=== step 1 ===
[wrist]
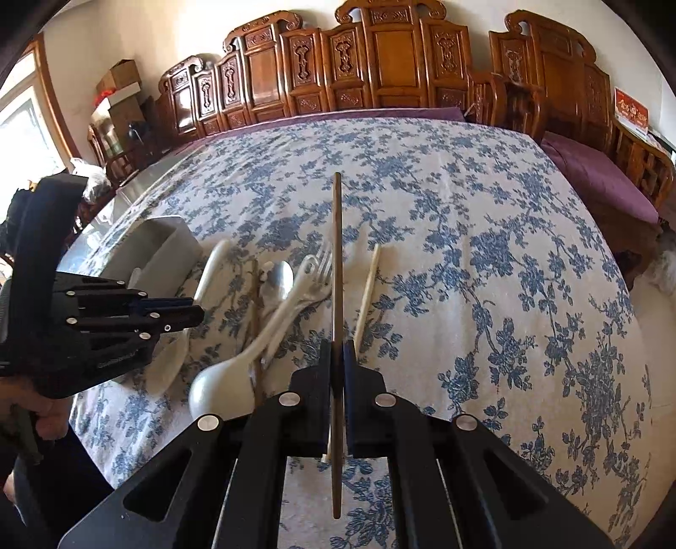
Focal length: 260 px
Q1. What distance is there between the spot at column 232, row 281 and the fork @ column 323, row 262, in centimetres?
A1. 9.9

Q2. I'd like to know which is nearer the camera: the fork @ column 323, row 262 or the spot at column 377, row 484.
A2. spot at column 377, row 484

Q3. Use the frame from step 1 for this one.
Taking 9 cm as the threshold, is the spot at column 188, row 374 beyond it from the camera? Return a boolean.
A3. true

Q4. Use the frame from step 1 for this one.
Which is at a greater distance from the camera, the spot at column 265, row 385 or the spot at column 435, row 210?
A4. spot at column 435, row 210

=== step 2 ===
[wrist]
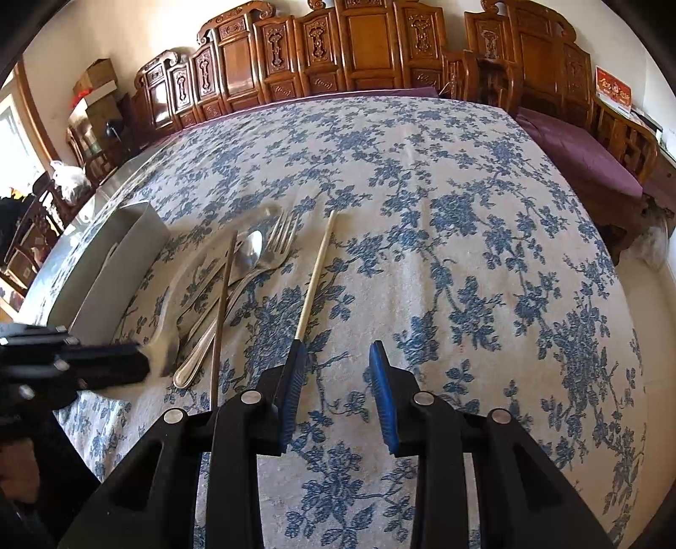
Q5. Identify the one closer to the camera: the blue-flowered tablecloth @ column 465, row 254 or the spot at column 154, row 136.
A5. blue-flowered tablecloth @ column 465, row 254

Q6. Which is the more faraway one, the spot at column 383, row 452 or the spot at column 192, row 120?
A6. spot at column 192, row 120

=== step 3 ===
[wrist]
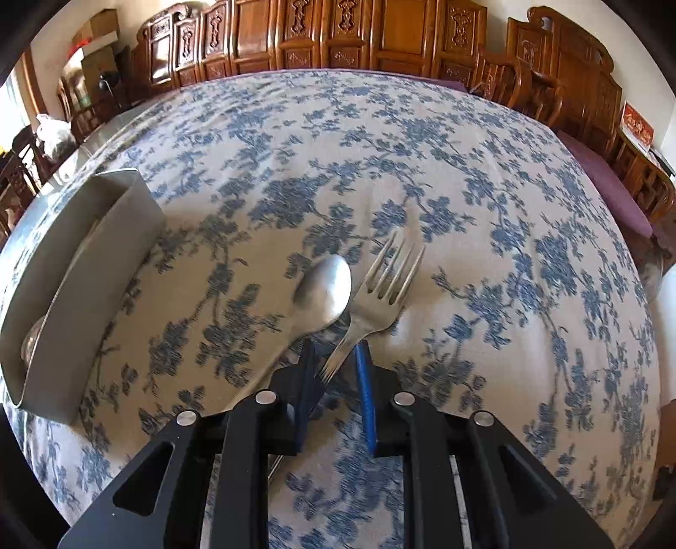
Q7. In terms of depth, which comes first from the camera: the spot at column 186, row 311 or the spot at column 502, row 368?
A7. spot at column 502, row 368

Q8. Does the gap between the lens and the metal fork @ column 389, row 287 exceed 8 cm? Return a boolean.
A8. true

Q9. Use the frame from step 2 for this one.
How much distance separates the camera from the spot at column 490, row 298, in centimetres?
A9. 16.8

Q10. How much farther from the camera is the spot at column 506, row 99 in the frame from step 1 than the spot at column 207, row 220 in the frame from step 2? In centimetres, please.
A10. 14.3

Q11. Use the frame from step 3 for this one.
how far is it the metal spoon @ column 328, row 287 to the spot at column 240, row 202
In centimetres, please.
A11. 11.3

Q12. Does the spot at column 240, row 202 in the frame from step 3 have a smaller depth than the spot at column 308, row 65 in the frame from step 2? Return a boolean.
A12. true

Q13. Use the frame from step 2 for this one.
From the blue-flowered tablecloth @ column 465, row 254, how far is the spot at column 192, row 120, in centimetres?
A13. 177.6

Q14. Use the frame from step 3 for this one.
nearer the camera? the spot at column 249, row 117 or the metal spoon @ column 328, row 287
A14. metal spoon @ column 328, row 287

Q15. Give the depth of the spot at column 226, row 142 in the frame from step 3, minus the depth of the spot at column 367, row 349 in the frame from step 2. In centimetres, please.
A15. 9.0

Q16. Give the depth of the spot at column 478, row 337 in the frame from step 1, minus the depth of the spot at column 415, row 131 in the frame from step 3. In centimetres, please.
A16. -8.4

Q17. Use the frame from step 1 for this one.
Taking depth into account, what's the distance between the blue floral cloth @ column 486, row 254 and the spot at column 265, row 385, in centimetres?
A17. 23.1

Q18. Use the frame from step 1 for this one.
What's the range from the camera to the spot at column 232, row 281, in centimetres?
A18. 25.7

